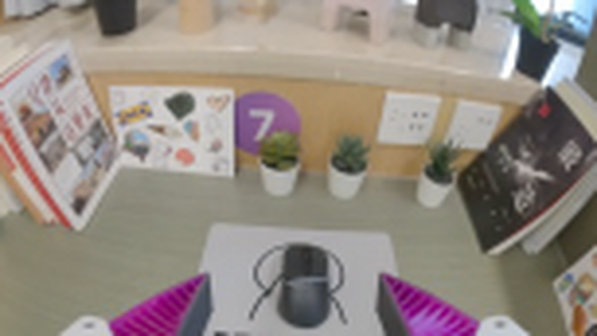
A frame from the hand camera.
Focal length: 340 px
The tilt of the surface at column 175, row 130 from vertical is 11°.
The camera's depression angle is 41°.
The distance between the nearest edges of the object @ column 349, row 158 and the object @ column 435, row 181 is 9 centimetres.
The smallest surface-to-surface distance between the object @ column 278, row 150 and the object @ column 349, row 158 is 5 centimetres.
